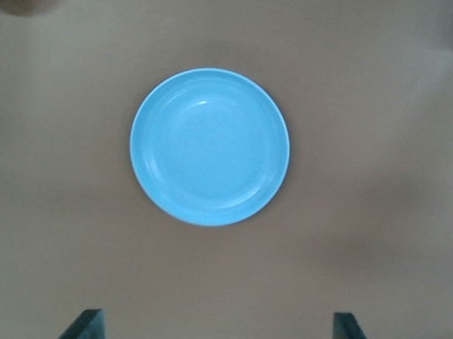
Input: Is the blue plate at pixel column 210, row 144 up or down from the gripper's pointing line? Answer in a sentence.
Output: For pointing at the blue plate at pixel column 210, row 144, the required vertical shift in gripper coordinates is up.
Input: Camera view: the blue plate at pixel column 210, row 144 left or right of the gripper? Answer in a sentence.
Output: For alignment with the blue plate at pixel column 210, row 144, the direction of travel is left.
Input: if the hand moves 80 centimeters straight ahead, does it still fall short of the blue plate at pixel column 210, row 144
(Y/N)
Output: N.
